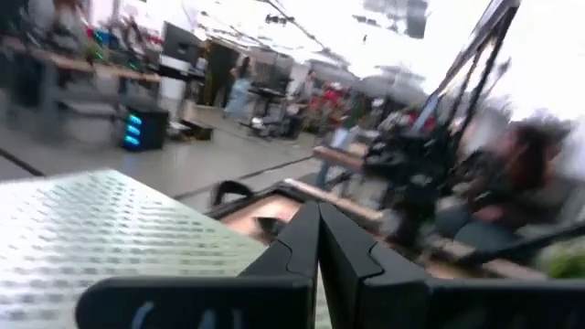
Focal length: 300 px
How far must the fingertips go to be at the perforated board located at 92,228?
Options: 191 mm | 311 mm
Answer:
191 mm
